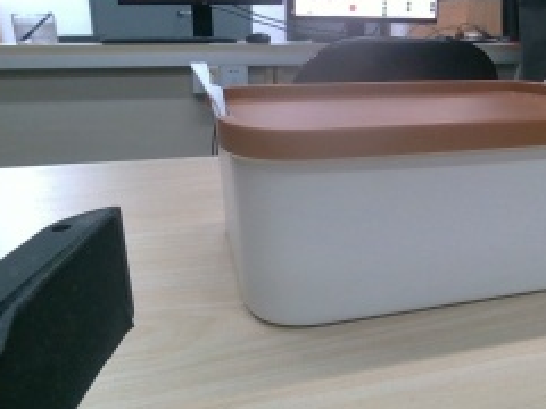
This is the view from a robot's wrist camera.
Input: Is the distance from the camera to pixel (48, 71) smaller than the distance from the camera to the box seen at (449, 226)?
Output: no
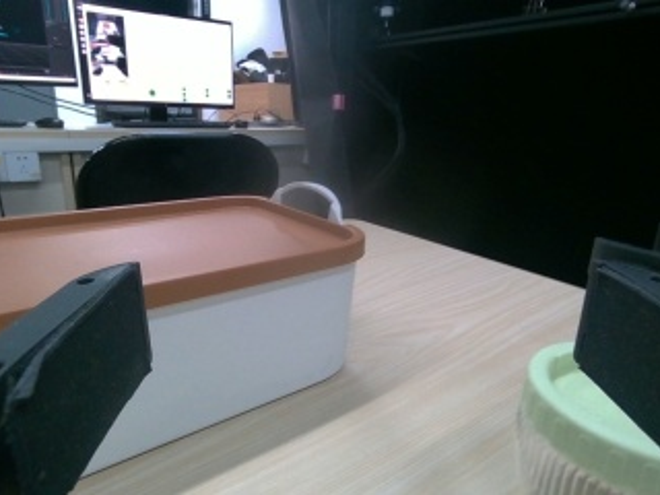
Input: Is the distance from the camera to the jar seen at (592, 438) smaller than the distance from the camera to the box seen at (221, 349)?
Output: yes
